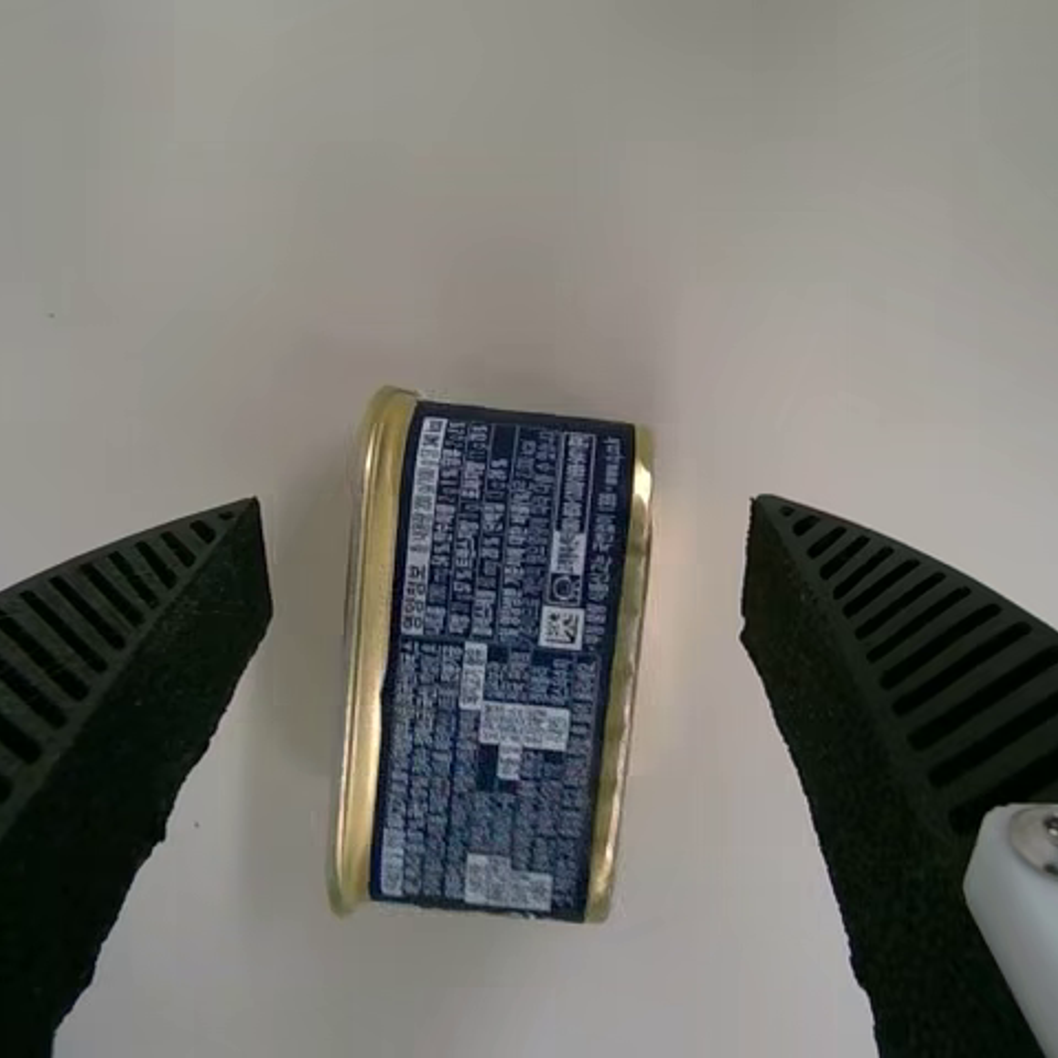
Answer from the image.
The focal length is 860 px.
Edge to edge, how wide is the can near (514, 660)?
Options: 131 mm | 31 mm | 81 mm | 50 mm
50 mm
please estimate depth for the can near (514, 660)
Options: 148 mm | 300 mm
148 mm
The can near (514, 660), length end to end?
Options: 31 mm | 150 mm | 52 mm | 89 mm
89 mm
